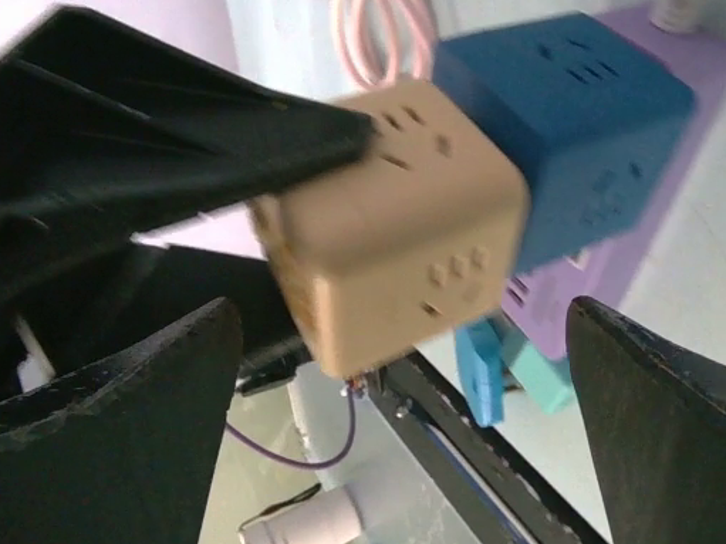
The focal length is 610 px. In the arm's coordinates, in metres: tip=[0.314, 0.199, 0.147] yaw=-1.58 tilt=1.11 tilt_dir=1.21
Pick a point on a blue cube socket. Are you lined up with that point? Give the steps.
Blue cube socket: at (577, 104)
Where the gripper would land if lowered vertically: (401, 307)
Gap right in the picture ≈ -0.017 m (measured parallel to the ground, though from here the point appears right of the landing spot)
Gap up in the picture ≈ 0.034 m
Picture right, in the arm's axes = (cos(yaw), sin(yaw)) = (cos(-1.58), sin(-1.58)) = (-0.009, -1.000)
Picture up, in the arm's axes = (-sin(yaw), cos(yaw)) = (1.000, -0.009)
Move = gap right × picture right + gap up × picture up = -0.017 × (-0.009, -1.000) + 0.034 × (1.000, -0.009) = (0.034, 0.017) m
Goal = tip + move = (0.314, 0.199) + (0.034, 0.017) = (0.348, 0.216) m
Distance to move = √(0.034² + 0.017²) = 0.038 m
Lined up (within 0.02 m)? 0.038 ≥ 0.02, so no
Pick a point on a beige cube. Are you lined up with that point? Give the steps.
Beige cube: at (388, 236)
Where the gripper would land if lowered vertically: (401, 307)
Gap right in the picture ≈ 0.002 m
Gap up in the picture ≈ 0.023 m
Picture right, in the arm's axes = (cos(yaw), sin(yaw)) = (cos(-1.58), sin(-1.58)) = (-0.009, -1.000)
Picture up, in the arm's axes = (-sin(yaw), cos(yaw)) = (1.000, -0.009)
Move = gap right × picture right + gap up × picture up = 0.002 × (-0.009, -1.000) + 0.023 × (1.000, -0.009) = (0.023, -0.002) m
Goal = tip + move = (0.314, 0.199) + (0.023, -0.002) = (0.337, 0.197) m
Distance to move = √(0.023² + (-0.002)²) = 0.023 m
Lined up (within 0.02 m)? 0.023 ≥ 0.02, so no
